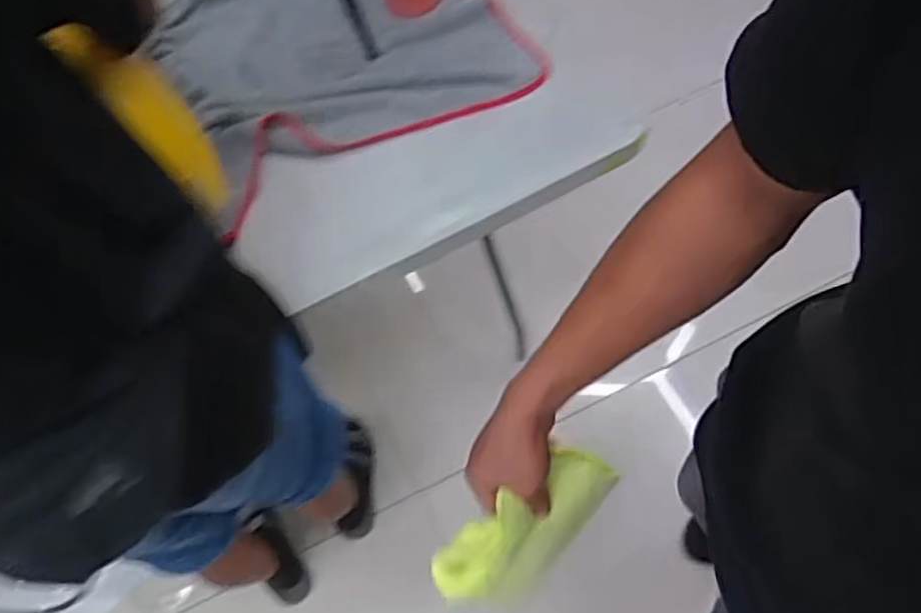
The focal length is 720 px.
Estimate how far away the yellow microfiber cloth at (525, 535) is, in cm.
66.2
